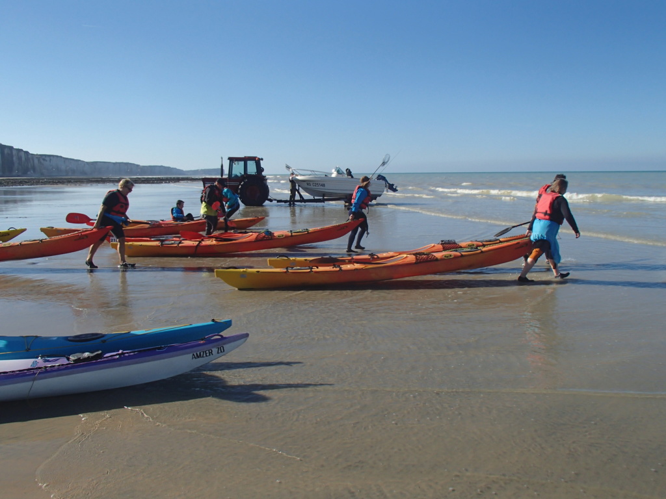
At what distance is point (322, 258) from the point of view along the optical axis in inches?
279

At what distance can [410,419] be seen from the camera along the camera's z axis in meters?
3.11

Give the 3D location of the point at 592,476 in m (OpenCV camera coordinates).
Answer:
(1.30, 1.14, 2.55)

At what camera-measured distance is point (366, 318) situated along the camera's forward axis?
206 inches

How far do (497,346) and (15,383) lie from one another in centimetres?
359

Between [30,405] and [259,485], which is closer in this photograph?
[259,485]

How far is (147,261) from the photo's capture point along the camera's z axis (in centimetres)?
903

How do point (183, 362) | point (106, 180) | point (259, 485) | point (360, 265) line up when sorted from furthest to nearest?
1. point (106, 180)
2. point (360, 265)
3. point (183, 362)
4. point (259, 485)

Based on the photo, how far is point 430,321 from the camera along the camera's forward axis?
5.10m

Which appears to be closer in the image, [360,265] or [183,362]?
[183,362]

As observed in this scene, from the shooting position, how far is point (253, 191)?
805 inches

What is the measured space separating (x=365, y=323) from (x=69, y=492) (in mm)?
3070

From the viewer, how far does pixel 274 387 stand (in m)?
3.57

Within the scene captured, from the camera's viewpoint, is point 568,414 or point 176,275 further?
point 176,275

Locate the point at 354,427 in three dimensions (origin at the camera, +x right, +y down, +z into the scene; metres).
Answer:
(0.13, 1.06, 3.01)

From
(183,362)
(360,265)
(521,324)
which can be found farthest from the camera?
(360,265)

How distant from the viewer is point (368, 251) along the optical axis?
9766mm

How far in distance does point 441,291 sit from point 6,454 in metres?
4.89

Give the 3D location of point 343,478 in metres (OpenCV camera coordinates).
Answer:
(0.05, 1.15, 2.55)

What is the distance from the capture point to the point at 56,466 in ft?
8.80

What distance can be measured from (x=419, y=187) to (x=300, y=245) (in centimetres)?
3690

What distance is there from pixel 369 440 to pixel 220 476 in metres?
0.84

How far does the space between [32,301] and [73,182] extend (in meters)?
56.4
